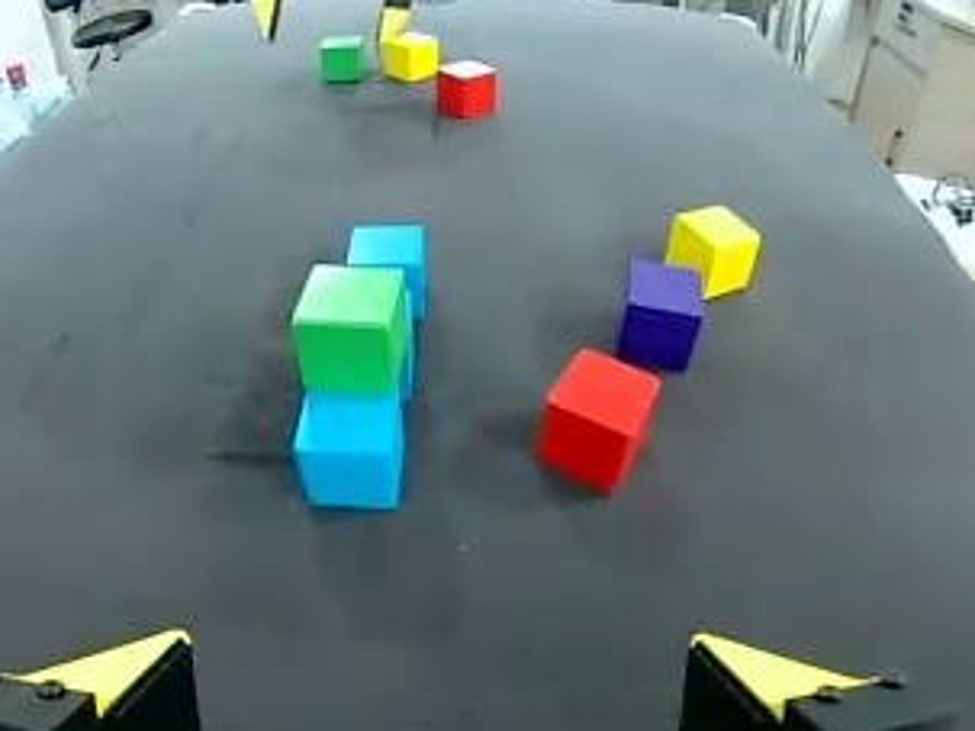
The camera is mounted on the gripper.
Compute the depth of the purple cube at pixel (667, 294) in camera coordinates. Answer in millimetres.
around 250 millimetres

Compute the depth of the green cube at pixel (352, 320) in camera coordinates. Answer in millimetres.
around 197 millimetres

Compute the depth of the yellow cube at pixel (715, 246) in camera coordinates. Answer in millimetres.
around 275 millimetres

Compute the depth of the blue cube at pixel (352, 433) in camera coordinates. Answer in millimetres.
around 205 millimetres

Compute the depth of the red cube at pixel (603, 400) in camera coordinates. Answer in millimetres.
around 214 millimetres

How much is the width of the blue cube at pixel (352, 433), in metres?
around 0.033 metres

